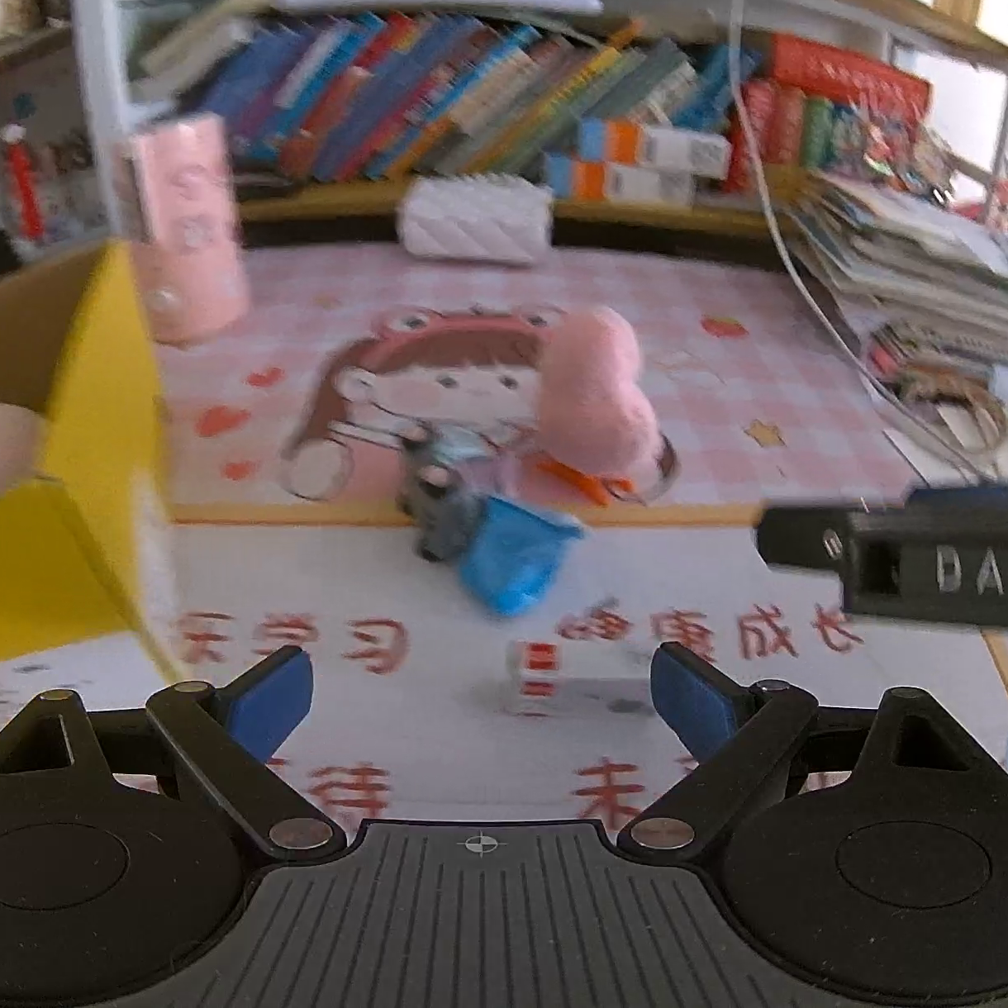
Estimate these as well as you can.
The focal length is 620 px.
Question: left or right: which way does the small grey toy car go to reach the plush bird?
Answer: right

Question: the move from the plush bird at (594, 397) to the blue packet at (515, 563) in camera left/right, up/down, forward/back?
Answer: 35 mm to the left, then 67 mm down, then 29 mm back

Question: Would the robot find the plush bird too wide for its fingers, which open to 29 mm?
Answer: yes

